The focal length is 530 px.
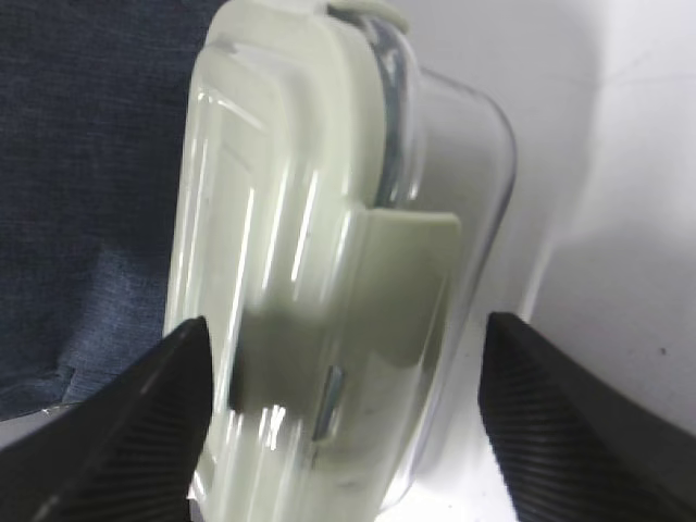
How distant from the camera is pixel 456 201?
0.431ft

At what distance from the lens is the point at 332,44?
10.4cm

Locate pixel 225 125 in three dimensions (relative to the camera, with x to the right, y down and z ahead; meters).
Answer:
(-0.032, -0.030, 0.138)

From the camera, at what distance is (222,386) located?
5.33 inches

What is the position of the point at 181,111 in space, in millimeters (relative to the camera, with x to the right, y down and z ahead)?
(-70, -54, 222)

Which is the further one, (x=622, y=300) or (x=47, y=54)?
(x=47, y=54)

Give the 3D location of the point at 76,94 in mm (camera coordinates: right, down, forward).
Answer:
(-103, -55, 202)

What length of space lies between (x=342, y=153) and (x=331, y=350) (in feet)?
0.127

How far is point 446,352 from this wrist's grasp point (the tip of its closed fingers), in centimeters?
4.3

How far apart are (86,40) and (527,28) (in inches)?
6.48

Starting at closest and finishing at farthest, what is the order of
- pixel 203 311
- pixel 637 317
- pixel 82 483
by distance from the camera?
1. pixel 82 483
2. pixel 637 317
3. pixel 203 311

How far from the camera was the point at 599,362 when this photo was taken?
0.114m

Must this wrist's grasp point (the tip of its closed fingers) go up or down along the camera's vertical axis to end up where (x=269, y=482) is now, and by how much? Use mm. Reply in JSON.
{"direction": "down", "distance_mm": 30}

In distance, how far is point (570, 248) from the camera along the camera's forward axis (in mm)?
120

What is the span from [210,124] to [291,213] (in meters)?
0.056

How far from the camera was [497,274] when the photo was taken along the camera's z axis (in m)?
0.138

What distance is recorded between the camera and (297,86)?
0.108 metres

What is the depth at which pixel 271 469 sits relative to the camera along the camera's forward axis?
123 millimetres

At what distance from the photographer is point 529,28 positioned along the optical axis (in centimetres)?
12.9

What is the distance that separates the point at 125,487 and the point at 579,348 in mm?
93

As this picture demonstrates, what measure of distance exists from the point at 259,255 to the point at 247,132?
3.0 centimetres

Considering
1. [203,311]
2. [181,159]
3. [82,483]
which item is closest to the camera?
[82,483]

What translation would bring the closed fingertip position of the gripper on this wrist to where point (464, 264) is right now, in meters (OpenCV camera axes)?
(0.031, -0.019, 0.020)

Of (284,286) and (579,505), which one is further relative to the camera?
(284,286)

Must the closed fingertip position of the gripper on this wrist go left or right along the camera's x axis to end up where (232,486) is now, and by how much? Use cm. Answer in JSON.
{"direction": "left", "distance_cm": 2.8}

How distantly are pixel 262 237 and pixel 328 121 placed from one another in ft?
0.098
